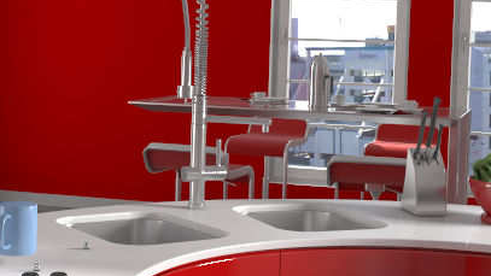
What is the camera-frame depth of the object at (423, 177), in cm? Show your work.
Edge pixels: (425, 147), (425, 216)
True span across the line of sight ≈ 19.2 cm
Span in pixels = 216 − 147 = 69 px
Focal length ≈ 1070 px
Distance = focal length × true span / span in pixels = 1070 × 19.2 / 69 = 297.7 cm
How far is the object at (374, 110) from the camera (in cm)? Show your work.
Edge pixels: (356, 108), (398, 110)
True span across the line of sight ≈ 21.3 cm
Span in pixels = √((398 − 356)² + (110 − 108)²) = 42 px
Distance = focal length × true span / span in pixels = 1070 × 21.3 / 42 = 542.6 cm
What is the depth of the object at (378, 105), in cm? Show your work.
Edge pixels: (358, 105), (398, 106)
True span across the line of sight ≈ 22.0 cm
Span in pixels = √((398 − 358)² + (106 − 105)²) = 40 px
Distance = focal length × true span / span in pixels = 1070 × 22.0 / 40 = 588.5 cm
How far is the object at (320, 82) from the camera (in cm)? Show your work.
Edge pixels: (322, 55), (318, 111)
True span across the line of sight ≈ 29.6 cm
Span in pixels = √((322 − 318)² + (111 − 55)²) = 56 px
Distance = focal length × true span / span in pixels = 1070 × 29.6 / 56 = 565.6 cm
